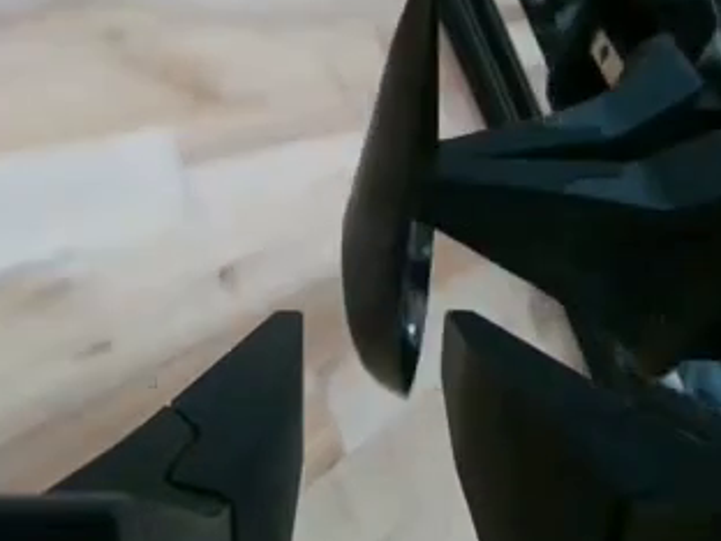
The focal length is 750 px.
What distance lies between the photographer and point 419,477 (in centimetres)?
41.1

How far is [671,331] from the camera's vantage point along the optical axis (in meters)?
0.188

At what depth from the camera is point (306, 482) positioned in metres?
0.347

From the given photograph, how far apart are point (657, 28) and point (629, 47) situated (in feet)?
0.035

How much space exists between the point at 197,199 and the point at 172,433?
0.940ft

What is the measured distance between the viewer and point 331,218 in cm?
41.9

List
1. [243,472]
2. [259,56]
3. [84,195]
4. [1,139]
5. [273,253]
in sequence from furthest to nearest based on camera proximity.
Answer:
1. [259,56]
2. [273,253]
3. [84,195]
4. [1,139]
5. [243,472]

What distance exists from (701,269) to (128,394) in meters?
0.207

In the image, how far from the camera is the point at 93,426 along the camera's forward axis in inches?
10.77

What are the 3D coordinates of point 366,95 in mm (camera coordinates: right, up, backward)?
(3, 114, -484)

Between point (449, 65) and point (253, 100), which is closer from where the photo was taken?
point (253, 100)

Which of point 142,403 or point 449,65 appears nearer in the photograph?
point 142,403

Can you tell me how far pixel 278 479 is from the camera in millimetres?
81

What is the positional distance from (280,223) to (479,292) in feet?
0.614

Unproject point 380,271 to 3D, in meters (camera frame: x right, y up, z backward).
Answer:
(0.004, 0.000, -0.149)

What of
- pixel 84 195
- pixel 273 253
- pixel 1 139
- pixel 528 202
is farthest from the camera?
pixel 273 253

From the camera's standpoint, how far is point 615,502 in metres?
0.062

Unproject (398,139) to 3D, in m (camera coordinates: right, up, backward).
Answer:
(0.007, 0.024, -0.139)

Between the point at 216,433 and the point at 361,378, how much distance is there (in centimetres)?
33.3

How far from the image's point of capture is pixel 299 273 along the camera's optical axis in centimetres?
38.5

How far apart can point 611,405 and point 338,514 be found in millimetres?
299

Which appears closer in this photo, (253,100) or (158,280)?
(158,280)

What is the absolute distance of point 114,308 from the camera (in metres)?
0.294
